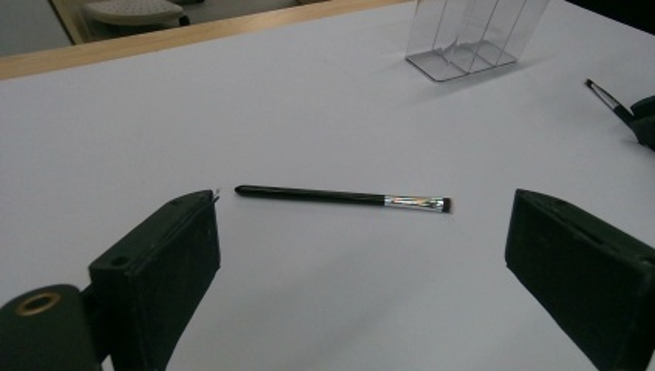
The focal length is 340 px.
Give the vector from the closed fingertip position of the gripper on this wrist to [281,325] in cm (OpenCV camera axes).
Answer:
(-3.4, 6.6, 6.0)

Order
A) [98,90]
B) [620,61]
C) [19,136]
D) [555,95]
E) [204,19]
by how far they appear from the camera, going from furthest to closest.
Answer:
[204,19] → [620,61] → [555,95] → [98,90] → [19,136]

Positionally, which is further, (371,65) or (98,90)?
(371,65)

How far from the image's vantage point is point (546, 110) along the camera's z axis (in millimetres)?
319

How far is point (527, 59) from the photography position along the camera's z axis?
387 millimetres

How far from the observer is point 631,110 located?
0.990 feet

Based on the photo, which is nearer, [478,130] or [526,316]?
[526,316]

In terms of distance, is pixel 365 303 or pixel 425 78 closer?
pixel 365 303

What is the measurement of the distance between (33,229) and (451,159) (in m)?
0.288

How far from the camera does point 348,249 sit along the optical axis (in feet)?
0.675

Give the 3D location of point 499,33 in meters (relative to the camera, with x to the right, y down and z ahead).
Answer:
(0.173, -0.151, 0.331)

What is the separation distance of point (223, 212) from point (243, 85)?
0.493 feet

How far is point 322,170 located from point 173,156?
11.2cm

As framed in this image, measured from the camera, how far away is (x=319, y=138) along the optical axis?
0.274 metres

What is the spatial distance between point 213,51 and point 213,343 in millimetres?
303

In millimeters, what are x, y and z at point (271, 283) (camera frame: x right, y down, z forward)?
(-31, 56, 188)

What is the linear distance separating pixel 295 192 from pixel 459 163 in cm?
13.2

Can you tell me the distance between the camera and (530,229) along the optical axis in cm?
8.5

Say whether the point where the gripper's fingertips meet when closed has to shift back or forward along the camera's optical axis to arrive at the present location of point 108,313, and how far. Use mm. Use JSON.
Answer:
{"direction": "back", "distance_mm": 52}

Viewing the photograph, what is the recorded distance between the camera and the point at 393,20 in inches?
17.32

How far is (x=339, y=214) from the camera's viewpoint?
8.80 inches

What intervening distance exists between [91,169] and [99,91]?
0.103 m

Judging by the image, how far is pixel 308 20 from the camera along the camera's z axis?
1.507 feet

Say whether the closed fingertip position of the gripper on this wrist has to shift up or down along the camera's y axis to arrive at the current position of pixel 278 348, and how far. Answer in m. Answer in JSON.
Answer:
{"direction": "down", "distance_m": 0.075}

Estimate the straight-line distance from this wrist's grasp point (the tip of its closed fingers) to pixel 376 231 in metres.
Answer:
0.108

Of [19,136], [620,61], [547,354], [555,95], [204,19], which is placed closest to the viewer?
[547,354]

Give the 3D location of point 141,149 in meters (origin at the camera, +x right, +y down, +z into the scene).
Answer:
(-0.141, -0.027, 0.254)
